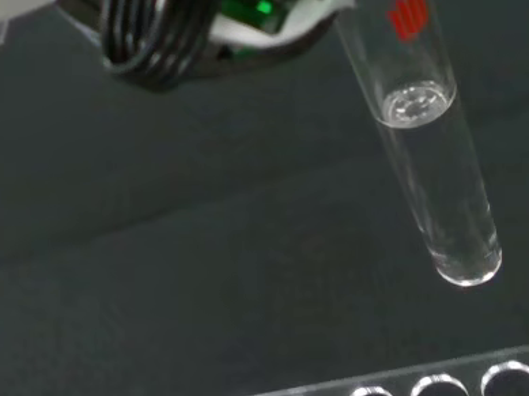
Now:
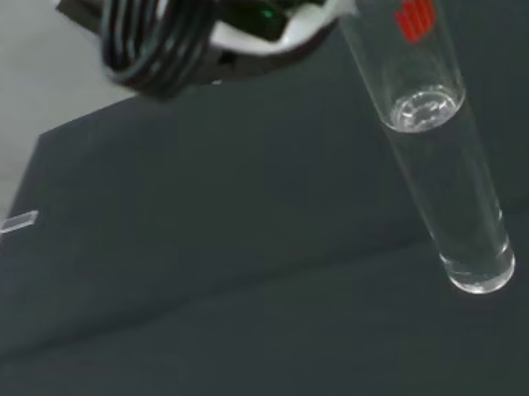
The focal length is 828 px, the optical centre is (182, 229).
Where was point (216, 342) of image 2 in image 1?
out of view
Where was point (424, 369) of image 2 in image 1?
[154, 350]
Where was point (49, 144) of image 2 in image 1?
out of view
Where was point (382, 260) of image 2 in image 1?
[129, 235]
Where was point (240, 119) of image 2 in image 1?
[10, 86]
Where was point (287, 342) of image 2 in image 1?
[24, 326]
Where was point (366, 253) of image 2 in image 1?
[114, 228]
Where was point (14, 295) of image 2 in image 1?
out of view
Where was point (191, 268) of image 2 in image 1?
out of view
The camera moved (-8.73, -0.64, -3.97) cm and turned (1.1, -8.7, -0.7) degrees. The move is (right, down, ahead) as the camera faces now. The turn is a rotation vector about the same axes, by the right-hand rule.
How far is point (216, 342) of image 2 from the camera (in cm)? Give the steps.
Same point in image 1: out of view, so can't triangulate
Depth ~ 57.4 cm
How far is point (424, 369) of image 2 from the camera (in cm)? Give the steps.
Same point in image 1: (154, 350)
Lens distortion: small
With the camera's turn undone = (154, 350) rotated by (-1.1, 8.7, 0.7) degrees = (279, 368)
Disparity in x = 279 - 424 = -145 px
Pixels from centre = 279 - 182 = 97 px
Depth = (focal length * move right - pixels from centre * move ahead) / disparity = (828 * (-8.73) - 97 * (-3.97)) / (-145) = (-7228.44 - (-385.09)) / (-145) = -6843.35 / (-145) = 47.2 cm
